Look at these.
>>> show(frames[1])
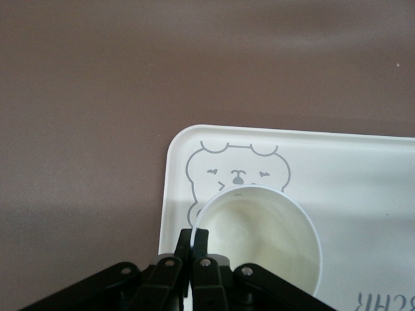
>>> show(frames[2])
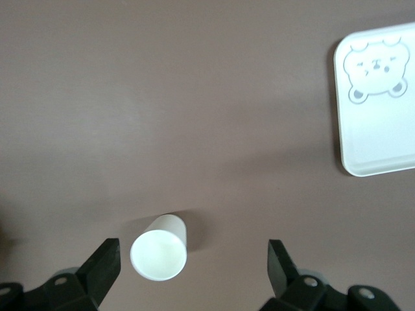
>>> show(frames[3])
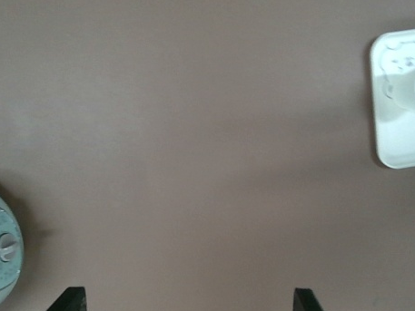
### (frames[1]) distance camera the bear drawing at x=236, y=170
about 9.7 inches

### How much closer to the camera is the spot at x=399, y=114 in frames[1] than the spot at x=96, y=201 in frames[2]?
6.1 inches

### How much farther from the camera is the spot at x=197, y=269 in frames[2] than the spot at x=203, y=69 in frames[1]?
6.7 inches

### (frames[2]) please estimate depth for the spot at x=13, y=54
about 14.8 inches

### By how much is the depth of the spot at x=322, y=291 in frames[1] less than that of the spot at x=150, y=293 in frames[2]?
8.8 inches

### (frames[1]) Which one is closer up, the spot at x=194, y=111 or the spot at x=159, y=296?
the spot at x=159, y=296

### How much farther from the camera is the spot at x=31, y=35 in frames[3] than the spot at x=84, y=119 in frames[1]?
11.4 inches

